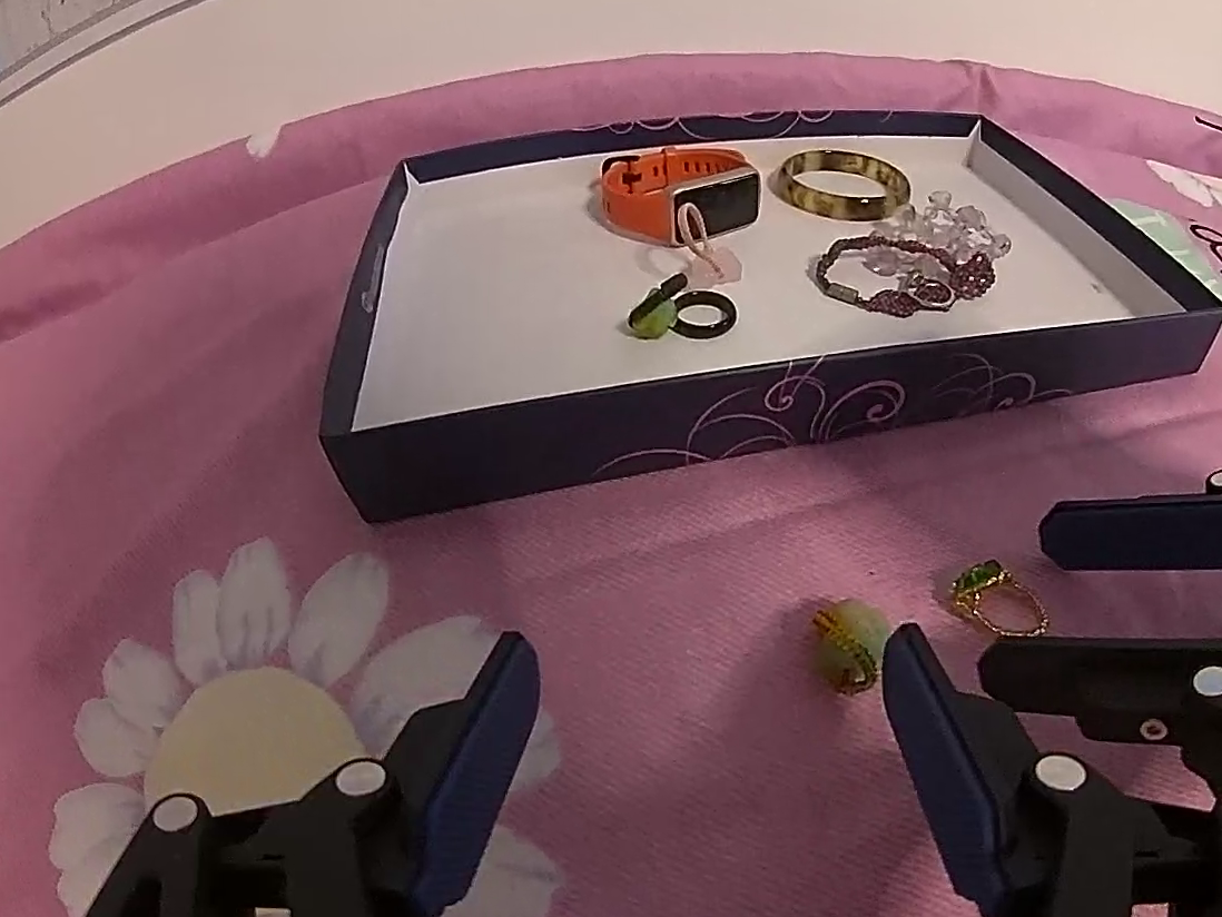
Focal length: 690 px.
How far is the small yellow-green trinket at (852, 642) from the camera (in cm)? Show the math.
Actual size ~ 2.0 cm
Edge pixels: (849, 599), (857, 693)
Size in the image = sqrt((857 - 849)**2 + (693 - 599)**2) = 94 px
Depth = focal length * actual size / size in the image = 690 * 2.0 / 94 = 14.7 cm
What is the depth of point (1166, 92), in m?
0.411
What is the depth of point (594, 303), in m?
0.231
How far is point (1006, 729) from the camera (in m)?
0.083
